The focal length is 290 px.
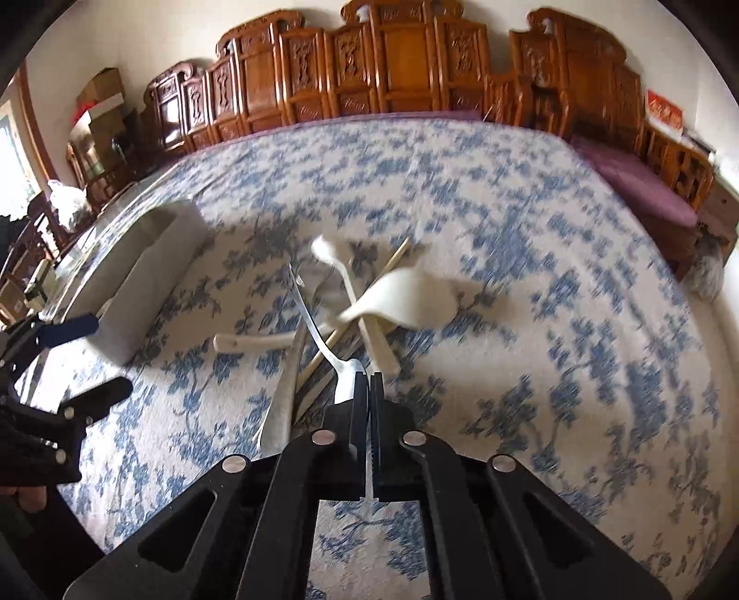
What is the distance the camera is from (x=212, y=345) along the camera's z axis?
200mm

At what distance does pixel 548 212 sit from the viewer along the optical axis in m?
0.26

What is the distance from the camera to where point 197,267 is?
10.64 inches

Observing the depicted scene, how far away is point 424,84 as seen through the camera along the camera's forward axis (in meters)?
0.89

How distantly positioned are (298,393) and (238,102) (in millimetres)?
1569

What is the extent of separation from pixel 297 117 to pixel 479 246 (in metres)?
1.29

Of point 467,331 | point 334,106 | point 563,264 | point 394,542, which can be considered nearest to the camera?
point 394,542

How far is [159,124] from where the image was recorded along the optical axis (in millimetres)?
1163

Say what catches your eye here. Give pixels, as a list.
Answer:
- purple cushion (642, 185)

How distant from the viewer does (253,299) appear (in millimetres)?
225

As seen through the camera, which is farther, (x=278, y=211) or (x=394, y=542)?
(x=278, y=211)

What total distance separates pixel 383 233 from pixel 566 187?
28.4cm

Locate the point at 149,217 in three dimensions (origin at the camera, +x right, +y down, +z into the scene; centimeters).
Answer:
(-30.5, -13.2, 29.6)

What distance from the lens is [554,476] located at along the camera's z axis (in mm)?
112

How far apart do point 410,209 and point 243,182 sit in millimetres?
302

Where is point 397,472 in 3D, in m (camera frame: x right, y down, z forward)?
(0.008, 0.044, 0.069)

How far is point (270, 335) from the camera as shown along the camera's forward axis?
0.20 m

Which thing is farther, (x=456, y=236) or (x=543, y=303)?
(x=456, y=236)
